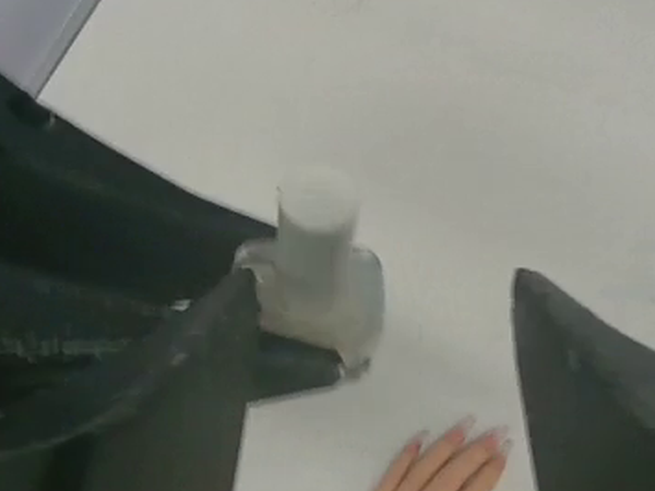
side shift to align with the small white bottle at (x=321, y=285) (cm; count right as positive): -1.3
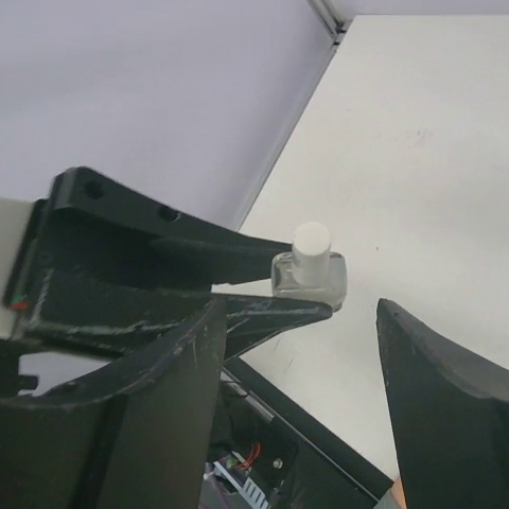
side shift to align with the white cap at (x=311, y=248) (cm; use signs: + is right): 0.4
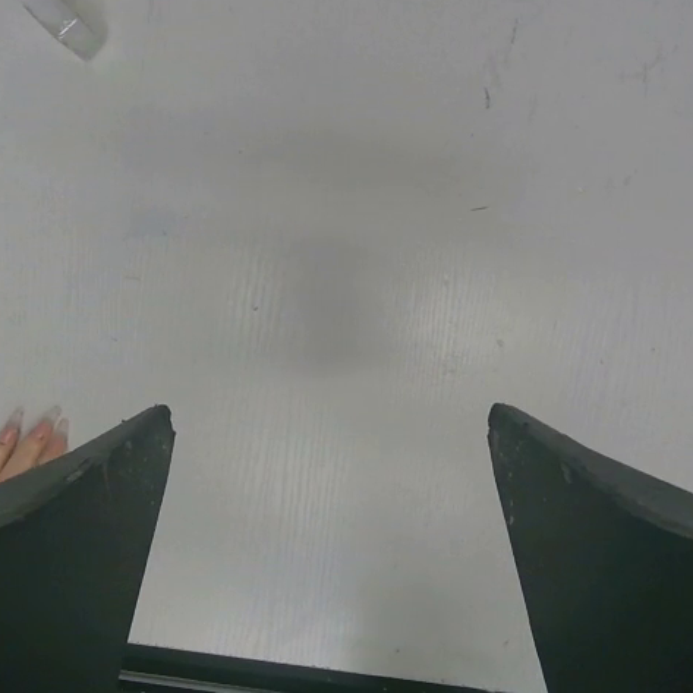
side shift to align with the small bottle at (x=57, y=18) (cm; positive means right): -17.1
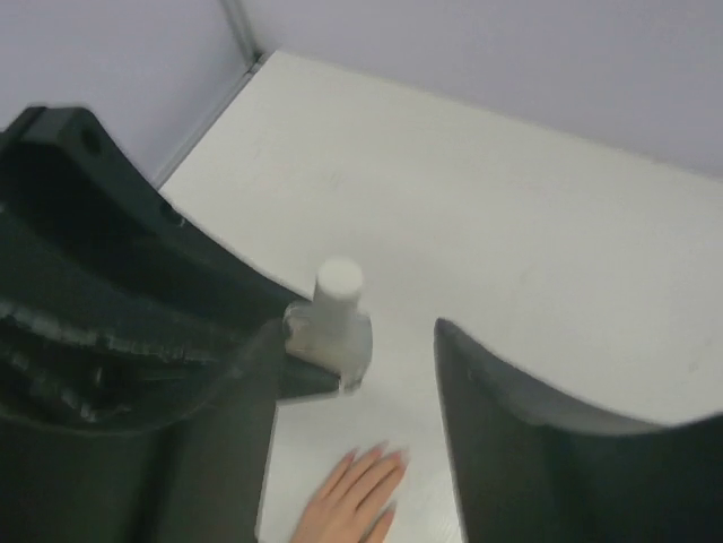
side shift to align with the small white bottle at (x=330, y=333) (cm; positive means right): -1.0
